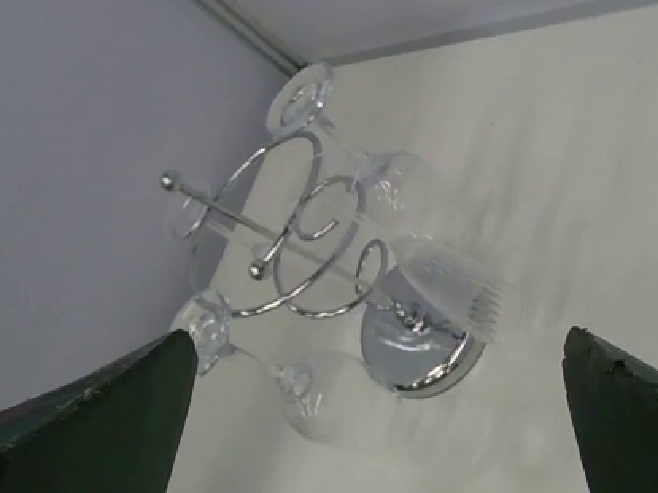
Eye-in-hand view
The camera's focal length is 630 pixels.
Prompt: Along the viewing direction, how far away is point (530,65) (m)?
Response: 0.663 m

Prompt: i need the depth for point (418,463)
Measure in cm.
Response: 54.9 cm

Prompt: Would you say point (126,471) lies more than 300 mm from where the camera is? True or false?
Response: False

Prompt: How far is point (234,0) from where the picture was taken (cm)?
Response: 96.0 cm

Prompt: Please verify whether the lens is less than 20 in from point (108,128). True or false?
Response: False

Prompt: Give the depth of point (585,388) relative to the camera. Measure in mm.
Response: 128 mm

